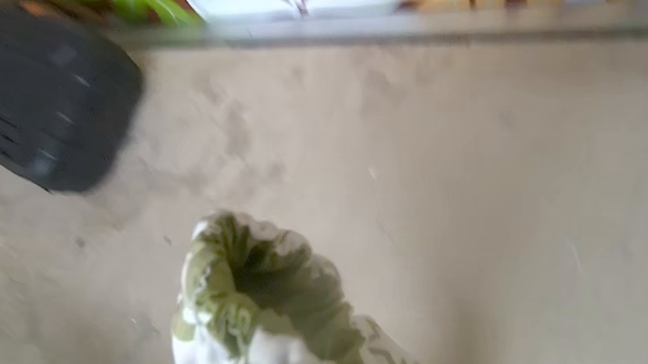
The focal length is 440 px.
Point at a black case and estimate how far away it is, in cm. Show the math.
Position in the image: (35, 87)
Edges: (0, 163), (72, 16)
Apparent size = √((72 - 0)² + (163 - 16)²) = 164 px
True size ≈ 13.8 cm
Distance = focal length × true size / apparent size = 440 × 13.8 / 164 = 37.0 cm
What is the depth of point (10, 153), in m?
0.381
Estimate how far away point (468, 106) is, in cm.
30.4
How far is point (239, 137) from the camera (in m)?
0.374
